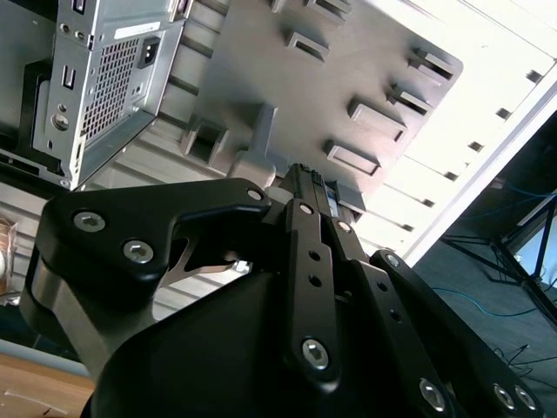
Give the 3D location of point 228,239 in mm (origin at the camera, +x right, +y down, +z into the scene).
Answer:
(-16, 11, 112)

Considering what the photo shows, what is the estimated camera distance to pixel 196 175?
394 millimetres

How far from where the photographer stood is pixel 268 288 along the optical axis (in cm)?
8.7

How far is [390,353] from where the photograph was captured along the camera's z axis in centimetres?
7.2

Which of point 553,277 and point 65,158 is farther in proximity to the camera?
point 553,277

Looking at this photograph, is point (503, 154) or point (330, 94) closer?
point (330, 94)

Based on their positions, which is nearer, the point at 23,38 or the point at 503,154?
the point at 23,38

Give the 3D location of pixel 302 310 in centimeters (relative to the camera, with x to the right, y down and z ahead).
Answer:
(0.5, 2.2, 7.4)

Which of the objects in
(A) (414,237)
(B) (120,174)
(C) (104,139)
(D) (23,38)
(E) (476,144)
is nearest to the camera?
(D) (23,38)

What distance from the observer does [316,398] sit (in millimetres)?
60

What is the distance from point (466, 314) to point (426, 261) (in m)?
0.413

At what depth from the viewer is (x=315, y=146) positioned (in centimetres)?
36.2

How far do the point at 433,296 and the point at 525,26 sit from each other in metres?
0.319

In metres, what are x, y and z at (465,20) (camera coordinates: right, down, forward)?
(0.166, -0.165, 0.301)

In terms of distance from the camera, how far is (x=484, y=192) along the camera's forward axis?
49.78 inches

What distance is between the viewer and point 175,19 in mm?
273

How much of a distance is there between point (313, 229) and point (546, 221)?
1364 millimetres

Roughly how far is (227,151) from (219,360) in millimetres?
322

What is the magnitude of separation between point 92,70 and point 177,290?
1.200ft

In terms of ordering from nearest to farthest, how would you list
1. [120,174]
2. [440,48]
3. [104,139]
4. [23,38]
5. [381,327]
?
[381,327], [23,38], [104,139], [440,48], [120,174]

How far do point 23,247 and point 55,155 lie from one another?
35.0 centimetres

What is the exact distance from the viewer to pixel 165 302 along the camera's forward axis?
0.498 meters

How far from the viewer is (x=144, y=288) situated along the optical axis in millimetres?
71
